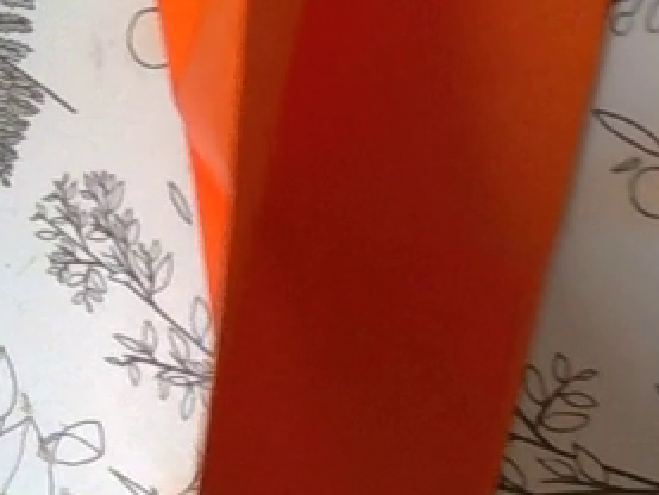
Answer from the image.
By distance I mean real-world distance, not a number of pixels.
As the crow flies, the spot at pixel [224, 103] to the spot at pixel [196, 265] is 26 millimetres.
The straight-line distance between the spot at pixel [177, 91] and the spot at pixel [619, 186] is 53 millimetres.
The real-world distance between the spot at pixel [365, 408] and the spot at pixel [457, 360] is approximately 11 millimetres.
